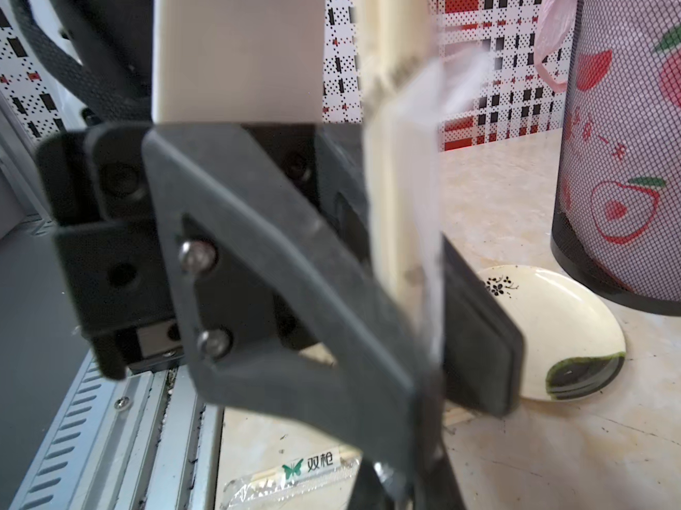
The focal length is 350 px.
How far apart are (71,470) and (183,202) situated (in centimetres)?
30.4

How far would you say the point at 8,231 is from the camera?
2.058 ft

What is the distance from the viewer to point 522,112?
0.723 m

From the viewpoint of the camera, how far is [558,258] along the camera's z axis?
36.9cm

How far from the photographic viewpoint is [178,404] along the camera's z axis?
1.059 feet

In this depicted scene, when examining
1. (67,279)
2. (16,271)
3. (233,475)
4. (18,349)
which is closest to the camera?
(67,279)

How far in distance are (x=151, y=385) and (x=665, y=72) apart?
1.548 ft

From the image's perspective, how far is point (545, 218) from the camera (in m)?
0.447

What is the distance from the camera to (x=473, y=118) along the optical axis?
0.713m

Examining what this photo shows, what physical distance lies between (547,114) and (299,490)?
2.748 ft

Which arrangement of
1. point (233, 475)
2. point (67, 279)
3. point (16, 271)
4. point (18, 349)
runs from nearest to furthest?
point (67, 279) < point (233, 475) < point (18, 349) < point (16, 271)

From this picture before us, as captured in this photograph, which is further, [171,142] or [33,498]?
[33,498]

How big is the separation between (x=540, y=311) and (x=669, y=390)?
0.113m

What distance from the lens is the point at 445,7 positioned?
1.972ft

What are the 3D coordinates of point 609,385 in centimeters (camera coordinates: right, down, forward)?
(21.9, 9.9, 25.2)

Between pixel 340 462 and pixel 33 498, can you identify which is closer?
pixel 340 462

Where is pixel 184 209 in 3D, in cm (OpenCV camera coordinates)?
(-3.4, -1.0, 8.6)

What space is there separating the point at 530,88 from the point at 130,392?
83.2 centimetres

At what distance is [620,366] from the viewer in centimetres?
24.3

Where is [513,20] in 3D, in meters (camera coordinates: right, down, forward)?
(0.343, -0.435, 0.628)

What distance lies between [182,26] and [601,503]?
0.302 m

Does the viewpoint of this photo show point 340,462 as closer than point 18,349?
Yes

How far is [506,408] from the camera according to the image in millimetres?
64
